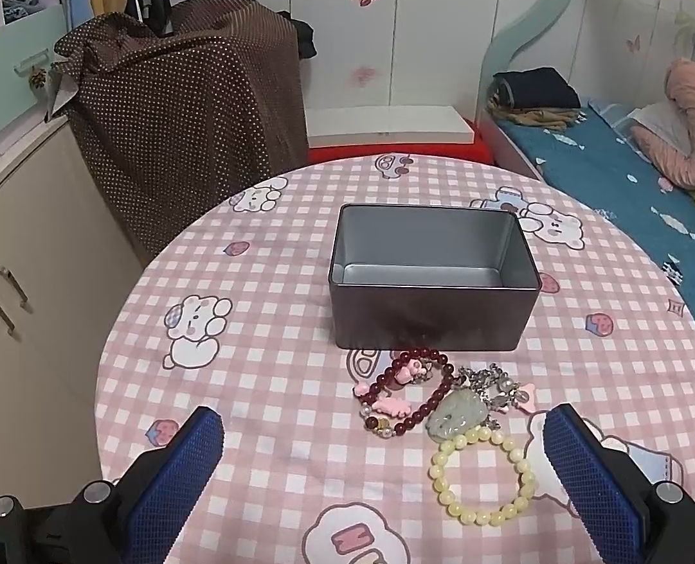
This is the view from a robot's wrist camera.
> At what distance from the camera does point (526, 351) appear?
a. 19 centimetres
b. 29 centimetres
b
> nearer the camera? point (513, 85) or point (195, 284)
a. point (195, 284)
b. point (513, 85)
a
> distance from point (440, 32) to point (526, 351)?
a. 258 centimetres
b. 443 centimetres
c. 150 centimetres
c
